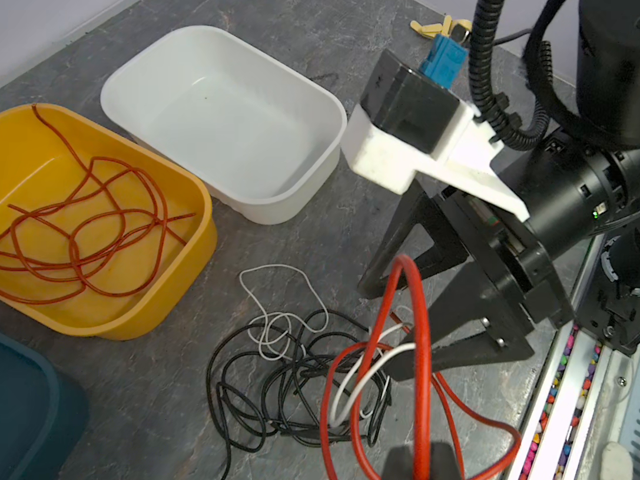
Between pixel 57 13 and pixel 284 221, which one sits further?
pixel 57 13

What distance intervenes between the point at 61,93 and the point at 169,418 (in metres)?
0.405

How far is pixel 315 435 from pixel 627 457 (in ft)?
0.991

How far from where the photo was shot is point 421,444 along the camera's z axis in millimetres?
83

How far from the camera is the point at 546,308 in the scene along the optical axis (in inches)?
7.03

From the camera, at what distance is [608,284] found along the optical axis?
400 millimetres

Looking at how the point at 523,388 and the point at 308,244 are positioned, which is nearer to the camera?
the point at 523,388

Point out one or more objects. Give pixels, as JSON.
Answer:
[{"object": "red cable", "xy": [423, 363]}]

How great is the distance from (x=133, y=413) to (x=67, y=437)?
0.047m

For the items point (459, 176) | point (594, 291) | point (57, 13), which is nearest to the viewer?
point (459, 176)

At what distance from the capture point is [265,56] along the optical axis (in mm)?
495

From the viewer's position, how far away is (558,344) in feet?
1.272

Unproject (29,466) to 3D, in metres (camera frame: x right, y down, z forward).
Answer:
(-0.198, 0.150, 0.336)

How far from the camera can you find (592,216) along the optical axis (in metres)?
0.179

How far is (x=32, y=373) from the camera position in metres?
0.421

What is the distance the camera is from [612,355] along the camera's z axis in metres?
0.375

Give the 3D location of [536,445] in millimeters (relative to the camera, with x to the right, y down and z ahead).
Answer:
(212, 190, 353)

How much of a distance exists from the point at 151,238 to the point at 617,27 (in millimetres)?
452
